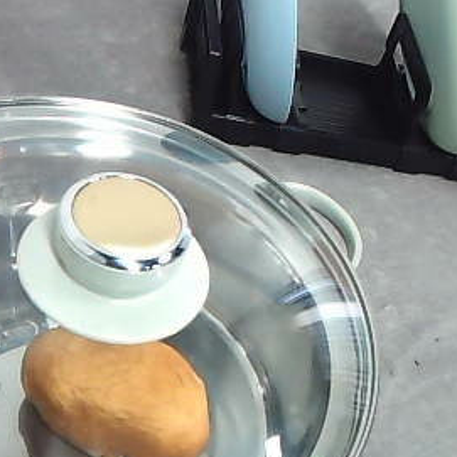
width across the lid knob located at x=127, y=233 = 6cm
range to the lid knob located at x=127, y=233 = 27cm
